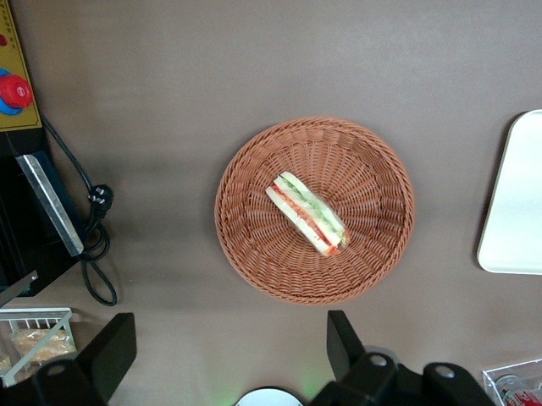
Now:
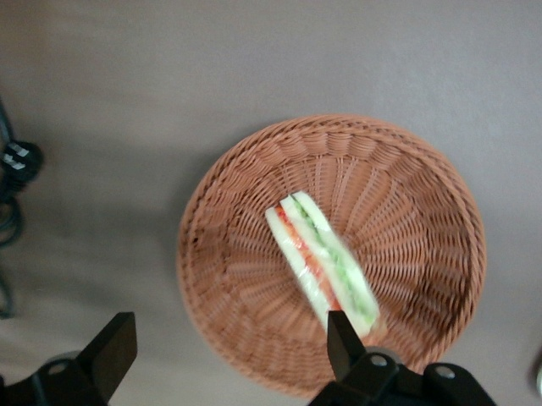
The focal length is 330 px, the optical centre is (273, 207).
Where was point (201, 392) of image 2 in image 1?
[255, 323]
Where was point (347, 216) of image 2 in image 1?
[319, 180]
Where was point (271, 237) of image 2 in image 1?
[273, 205]
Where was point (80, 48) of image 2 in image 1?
[120, 116]
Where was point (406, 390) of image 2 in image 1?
on the gripper
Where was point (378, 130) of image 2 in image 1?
[321, 123]
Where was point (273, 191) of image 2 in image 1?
[268, 176]
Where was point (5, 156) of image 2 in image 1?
[93, 197]
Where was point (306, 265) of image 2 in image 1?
[298, 215]
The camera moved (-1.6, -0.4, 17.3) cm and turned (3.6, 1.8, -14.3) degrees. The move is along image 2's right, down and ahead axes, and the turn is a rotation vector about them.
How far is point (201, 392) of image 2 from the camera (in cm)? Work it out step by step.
Same point in image 1: (255, 323)
Lens distortion: small
Corrected for the turn = (255, 323) rotated by (-3.6, -1.8, 14.3) degrees = (213, 337)
Parallax in y = 337 − 392 = -55 px
Pixels from centre = 337 − 207 = 130 px
Depth = (focal length × move down − pixels from centre × move ahead) ÷ parallax = (330 × (-0.4) − 130 × 17.3) ÷ (-55) = (-132 − 2249) ÷ (-55) = -2381 ÷ (-55) = 43.3 cm
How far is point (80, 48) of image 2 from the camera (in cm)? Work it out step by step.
Same point in image 1: (120, 116)
Lens distortion: small
Corrected for the turn = (120, 116) rotated by (-3.6, -1.8, 14.3) degrees = (135, 101)
Parallax in x = 135 − 80 = 55 px
Pixels from centre = 135 − 273 = -138 px
Depth = (focal length × move right − pixels from centre × move ahead) ÷ parallax = (330 × (-1.6) − (-138) × 17.3) ÷ 55 = (-528 − (-2387.4)) ÷ 55 = 1859.4 ÷ 55 = 33.8 cm
